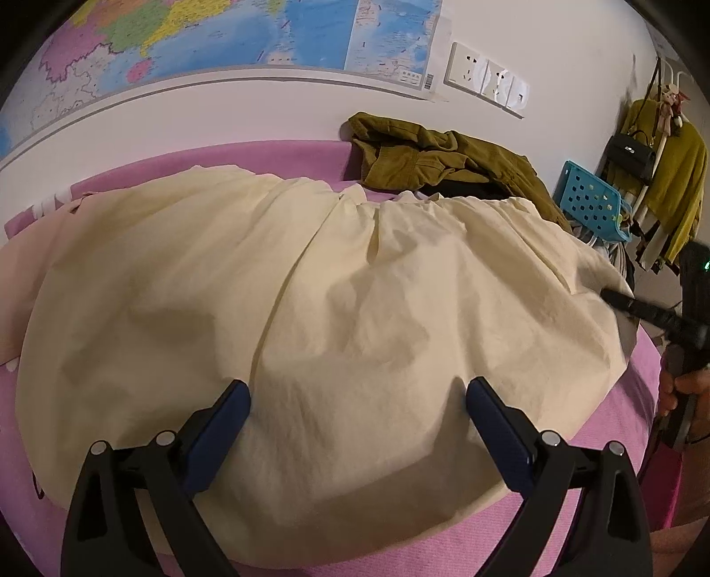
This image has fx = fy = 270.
Query: With the surface at (320, 484) as zero, what's the depth of the surface at (420, 83)? A rough figure will do.
Result: approx. 24 centimeters
Query: the surface at (321, 227) further than 8 centimeters from cam
Reply YES or NO.
Result: YES
Query: Which one is more in the foreground, the surface at (443, 187) or the surface at (543, 120)?
Result: the surface at (443, 187)
